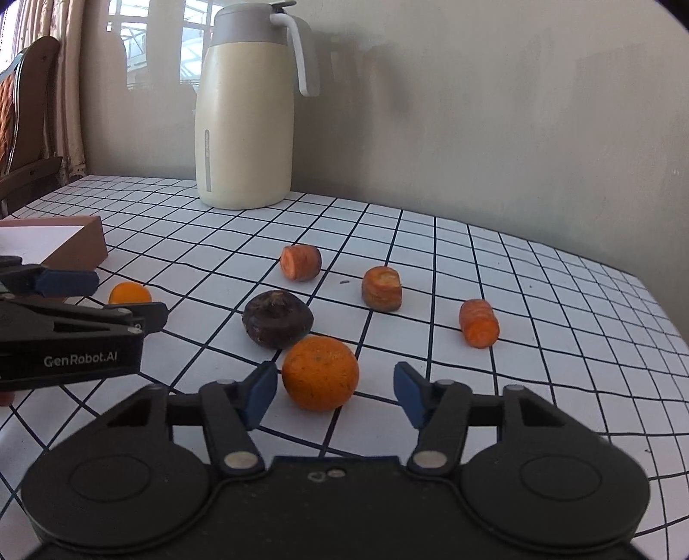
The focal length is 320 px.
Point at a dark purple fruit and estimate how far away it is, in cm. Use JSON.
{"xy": [278, 318], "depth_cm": 19.3}
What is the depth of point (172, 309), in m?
0.22
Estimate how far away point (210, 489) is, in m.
0.05
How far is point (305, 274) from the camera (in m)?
0.26
